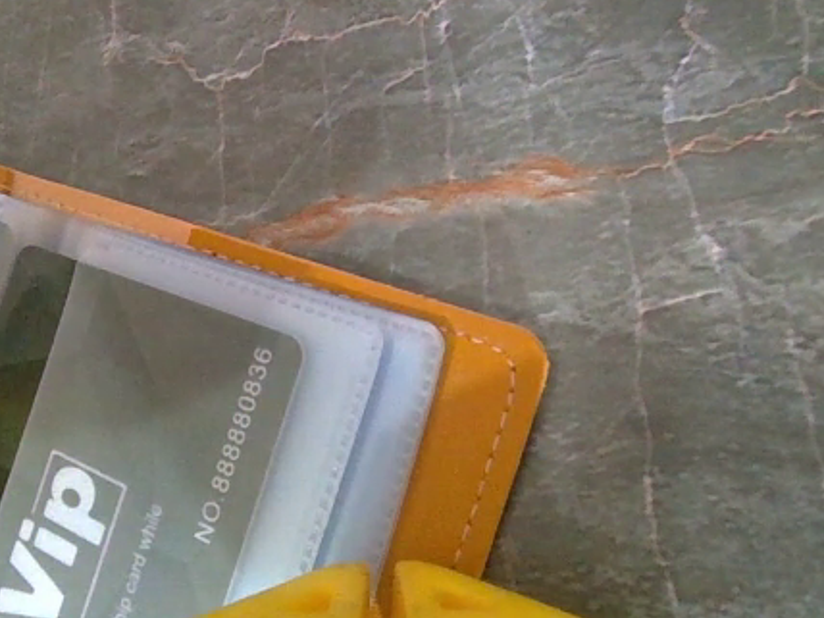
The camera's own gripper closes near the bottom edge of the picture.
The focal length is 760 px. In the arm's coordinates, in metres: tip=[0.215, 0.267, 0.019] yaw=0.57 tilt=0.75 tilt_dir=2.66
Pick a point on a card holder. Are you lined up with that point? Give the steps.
Card holder: at (484, 409)
Spot straight below the gripper: (406, 591)
Gap right in the image ≈ 0.012 m
Gap up in the image ≈ 0.023 m
Image right, in the arm's axes = (cos(yaw), sin(yaw)) = (cos(0.57), sin(0.57)) = (0.842, 0.540)
Image up, in the arm's axes = (-sin(yaw), cos(yaw)) = (-0.540, 0.842)
Move = gap right × image right + gap up × image up = 0.012 × (0.842, 0.540) + 0.023 × (-0.540, 0.842) = (-0.002, 0.026) m
Goal = tip + move = (0.215, 0.267) + (-0.002, 0.026) = (0.213, 0.293) m
Distance to move = √((-0.002)² + 0.026²) = 0.026 m
Lined up (within 0.02 m)? 0.026 ≥ 0.02, so no
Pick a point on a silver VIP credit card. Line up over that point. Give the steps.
Silver VIP credit card: at (89, 497)
Spot straight below the gripper: (406, 591)
Gap right in the image ≈ -0.044 m
Gap up in the image ≈ 0.011 m
Image right, in the arm's axes = (cos(yaw), sin(yaw)) = (cos(0.57), sin(0.57)) = (0.842, 0.540)
Image up, in the arm's axes = (-sin(yaw), cos(yaw)) = (-0.540, 0.842)
Move = gap right × image right + gap up × image up = -0.044 × (0.842, 0.540) + 0.011 × (-0.540, 0.842) = (-0.043, -0.014) m
Goal = tip + move = (0.215, 0.267) + (-0.043, -0.014) = (0.172, 0.253) m
Distance to move = √((-0.043)² + (-0.014)²) = 0.045 m
Lined up before the move (within 0.02 m)? 0.045 ≥ 0.02, so no
